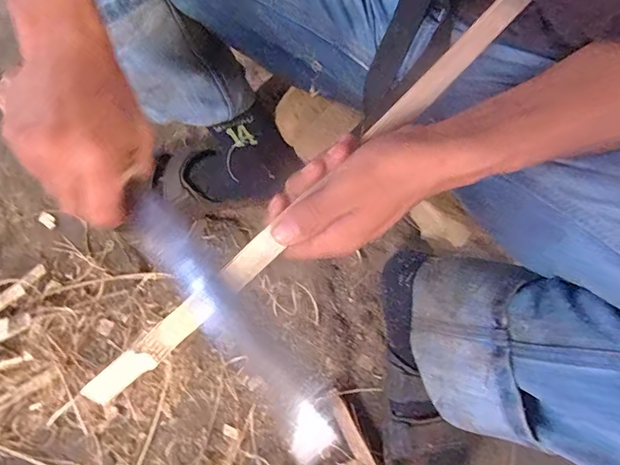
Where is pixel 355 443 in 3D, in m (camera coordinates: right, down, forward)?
(0.051, 0.245, 0.535)

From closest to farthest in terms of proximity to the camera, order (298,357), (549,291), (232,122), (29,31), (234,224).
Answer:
(29,31) < (549,291) < (232,122) < (298,357) < (234,224)

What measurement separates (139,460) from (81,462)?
0.07m

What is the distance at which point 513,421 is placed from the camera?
0.38 meters

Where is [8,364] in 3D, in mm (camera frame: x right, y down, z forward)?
(-365, 159, 531)

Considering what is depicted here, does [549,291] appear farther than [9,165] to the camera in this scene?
No

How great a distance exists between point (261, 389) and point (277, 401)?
0.02m

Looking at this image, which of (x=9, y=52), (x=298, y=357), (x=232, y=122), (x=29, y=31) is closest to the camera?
(x=29, y=31)

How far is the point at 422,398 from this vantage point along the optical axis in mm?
515

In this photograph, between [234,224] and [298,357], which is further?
[234,224]

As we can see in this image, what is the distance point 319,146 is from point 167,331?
36.1cm

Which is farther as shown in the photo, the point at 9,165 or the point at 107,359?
the point at 9,165

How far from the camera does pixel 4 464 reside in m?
0.52

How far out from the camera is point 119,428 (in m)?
0.54

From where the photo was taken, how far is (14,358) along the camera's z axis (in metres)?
0.54

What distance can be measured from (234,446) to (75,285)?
0.968ft

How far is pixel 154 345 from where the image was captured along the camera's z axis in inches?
10.58

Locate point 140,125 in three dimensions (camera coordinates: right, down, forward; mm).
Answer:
(-113, -71, 296)

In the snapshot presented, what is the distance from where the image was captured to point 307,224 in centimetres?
27.8

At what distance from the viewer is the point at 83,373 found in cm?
55.1

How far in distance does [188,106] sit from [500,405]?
40.9 centimetres

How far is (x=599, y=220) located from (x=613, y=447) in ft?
0.49

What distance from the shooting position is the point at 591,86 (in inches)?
10.93
